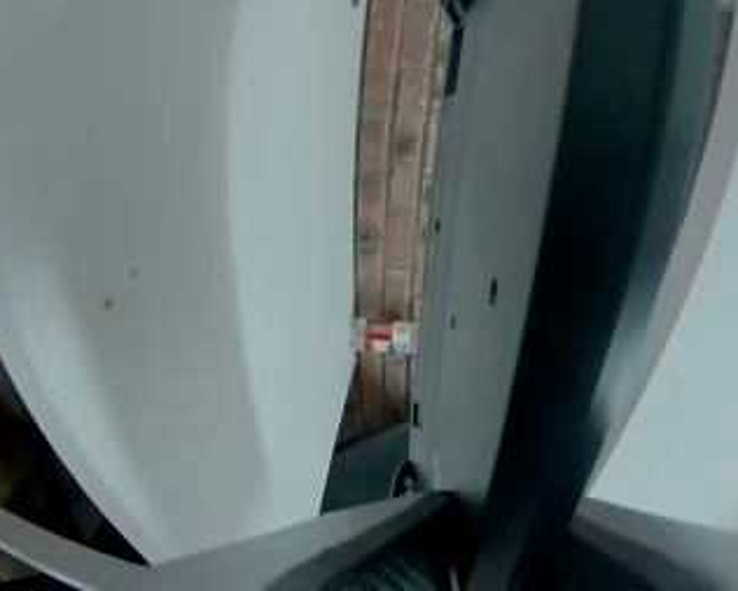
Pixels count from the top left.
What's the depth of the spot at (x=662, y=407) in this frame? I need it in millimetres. 673 mm
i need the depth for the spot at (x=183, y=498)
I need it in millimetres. 232 mm
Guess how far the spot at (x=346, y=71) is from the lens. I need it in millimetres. 559 mm
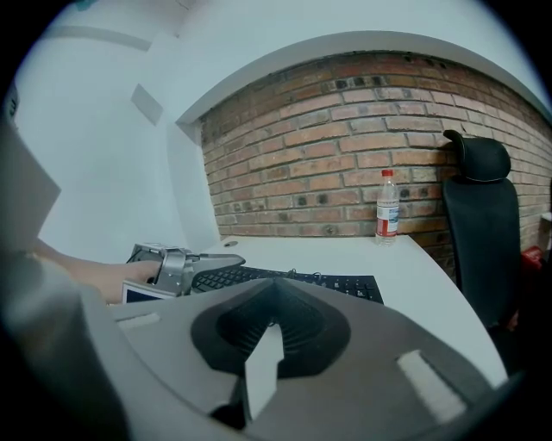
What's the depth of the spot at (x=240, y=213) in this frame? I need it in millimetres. 690 mm
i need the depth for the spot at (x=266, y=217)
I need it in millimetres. 626 mm
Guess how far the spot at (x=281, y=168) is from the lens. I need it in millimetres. 534 mm
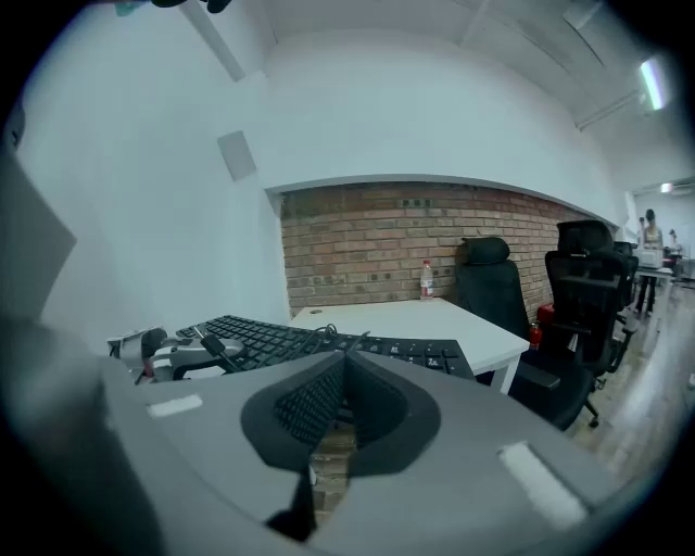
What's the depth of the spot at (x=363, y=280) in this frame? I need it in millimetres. 1008 mm
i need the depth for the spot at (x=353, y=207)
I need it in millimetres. 975 mm
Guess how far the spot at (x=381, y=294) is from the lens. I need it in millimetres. 1009 mm
